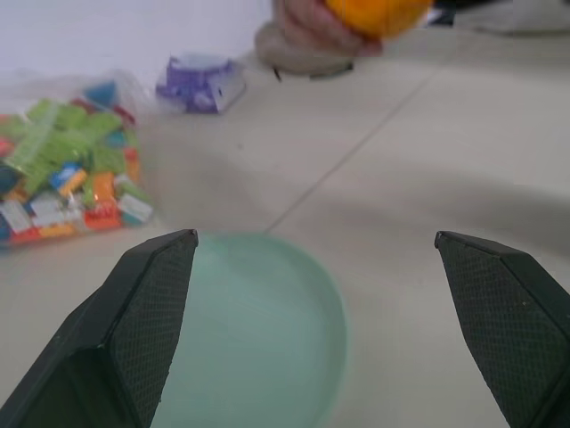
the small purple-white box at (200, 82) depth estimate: 21.3 in
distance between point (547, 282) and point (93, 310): 3.3 in
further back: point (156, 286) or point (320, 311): point (320, 311)
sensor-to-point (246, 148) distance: 18.2 in
